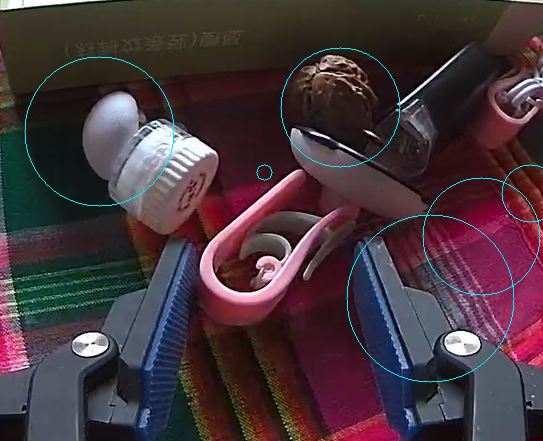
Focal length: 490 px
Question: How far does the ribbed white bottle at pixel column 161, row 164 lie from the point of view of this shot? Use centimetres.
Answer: about 11.7 centimetres

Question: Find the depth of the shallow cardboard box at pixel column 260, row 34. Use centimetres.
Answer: about 15.7 centimetres

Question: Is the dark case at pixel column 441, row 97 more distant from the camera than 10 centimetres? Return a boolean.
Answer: true

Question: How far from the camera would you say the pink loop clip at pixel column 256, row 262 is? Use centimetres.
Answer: about 12.6 centimetres

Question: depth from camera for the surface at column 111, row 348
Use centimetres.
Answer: about 8.0 centimetres

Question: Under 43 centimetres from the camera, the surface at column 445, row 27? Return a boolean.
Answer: true

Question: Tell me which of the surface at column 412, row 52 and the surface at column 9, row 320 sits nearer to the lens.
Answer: the surface at column 9, row 320

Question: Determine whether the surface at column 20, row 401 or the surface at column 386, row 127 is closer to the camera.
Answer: the surface at column 20, row 401

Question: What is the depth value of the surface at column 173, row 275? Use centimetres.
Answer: about 10.1 centimetres

